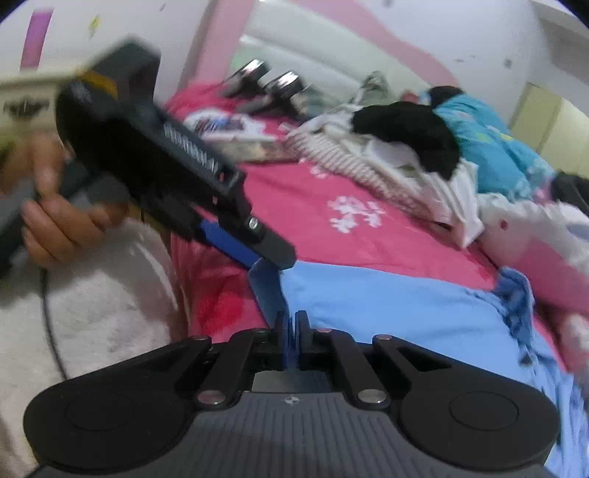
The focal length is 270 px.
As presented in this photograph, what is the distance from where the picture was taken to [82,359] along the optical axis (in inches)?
5.76

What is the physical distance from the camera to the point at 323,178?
1.409ft

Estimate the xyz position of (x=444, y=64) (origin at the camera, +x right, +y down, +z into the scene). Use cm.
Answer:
(81.0, -100.4, 104.3)

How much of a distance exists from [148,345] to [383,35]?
4.310ft

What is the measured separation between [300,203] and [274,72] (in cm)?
76.4

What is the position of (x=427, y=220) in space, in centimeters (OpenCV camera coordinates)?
(26.5, -6.5, 49.3)

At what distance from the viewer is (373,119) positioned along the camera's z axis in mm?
503

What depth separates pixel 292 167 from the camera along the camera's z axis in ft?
1.382

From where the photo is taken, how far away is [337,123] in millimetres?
549

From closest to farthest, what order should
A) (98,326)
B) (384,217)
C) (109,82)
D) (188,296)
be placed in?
(109,82) → (98,326) → (188,296) → (384,217)

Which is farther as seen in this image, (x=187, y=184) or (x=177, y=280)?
(x=177, y=280)

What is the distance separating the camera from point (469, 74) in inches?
44.77

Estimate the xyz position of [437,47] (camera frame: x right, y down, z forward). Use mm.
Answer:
(752, -1062, 976)

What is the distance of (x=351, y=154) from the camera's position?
0.502m

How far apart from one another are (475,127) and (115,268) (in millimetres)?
847

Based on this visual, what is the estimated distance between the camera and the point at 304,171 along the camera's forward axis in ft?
1.392

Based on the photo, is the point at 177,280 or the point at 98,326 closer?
the point at 98,326

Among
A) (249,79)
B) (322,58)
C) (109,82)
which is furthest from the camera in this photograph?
(322,58)

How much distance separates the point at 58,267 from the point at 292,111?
0.642 metres

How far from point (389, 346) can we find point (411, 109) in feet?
1.820

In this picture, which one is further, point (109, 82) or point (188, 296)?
point (188, 296)

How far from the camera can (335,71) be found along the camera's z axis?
89.2 centimetres

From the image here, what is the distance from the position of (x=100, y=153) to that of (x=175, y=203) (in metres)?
0.067
